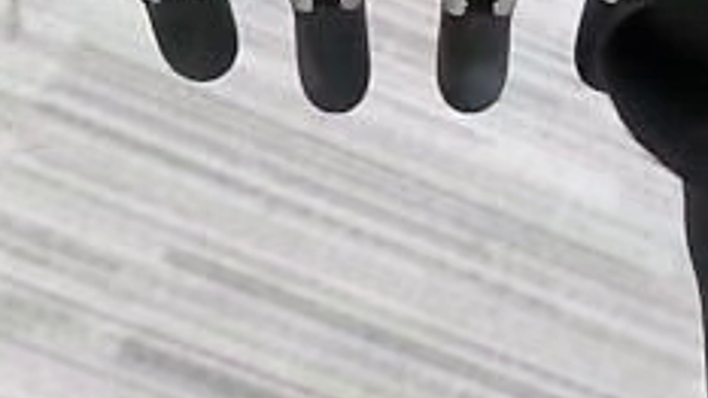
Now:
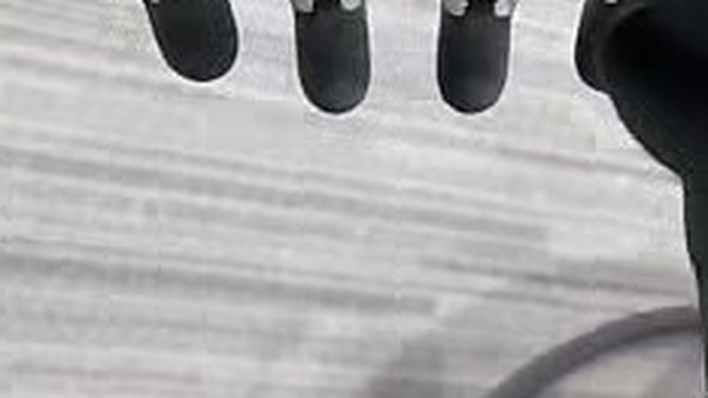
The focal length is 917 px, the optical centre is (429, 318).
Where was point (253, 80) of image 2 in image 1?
[587, 296]
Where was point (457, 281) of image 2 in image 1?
out of view
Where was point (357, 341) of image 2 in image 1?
out of view
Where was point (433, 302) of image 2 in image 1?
out of view
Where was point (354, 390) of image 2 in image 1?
out of view
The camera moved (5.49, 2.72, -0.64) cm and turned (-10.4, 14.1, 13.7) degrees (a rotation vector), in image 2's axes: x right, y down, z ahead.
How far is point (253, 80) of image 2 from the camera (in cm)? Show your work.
In image 1: (587, 296)
Lens distortion: small
With the camera's turn undone = (587, 296) rotated by (10.4, -14.1, -13.7) degrees = (332, 118)
Parallax in x = 332 - 253 = 79 px
Pixels from centre = 332 - 429 = -97 px
Depth = (focal length · move right - pixels from centre · move ahead) / parallax = (917 · 5.49 - (-97) · (-0.64)) / 79 = (5034.33 - 62.08) / 79 = 4972.25 / 79 = 62.9 cm
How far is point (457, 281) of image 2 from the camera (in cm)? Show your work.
In image 1: out of view, so can't triangulate
Depth by eye ≈ 65.7 cm
